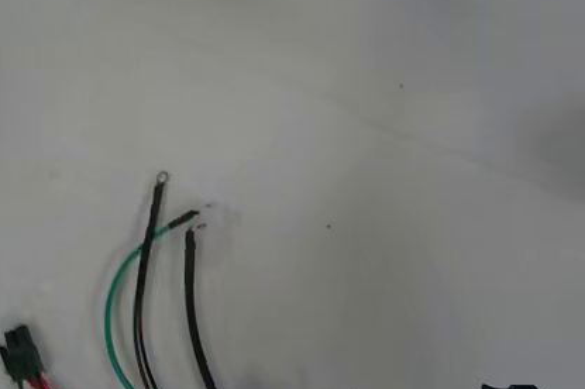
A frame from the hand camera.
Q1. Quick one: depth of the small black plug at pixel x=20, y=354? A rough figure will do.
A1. The small black plug at pixel x=20, y=354 sits about 27 centimeters away.

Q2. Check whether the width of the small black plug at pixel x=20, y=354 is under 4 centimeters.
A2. yes

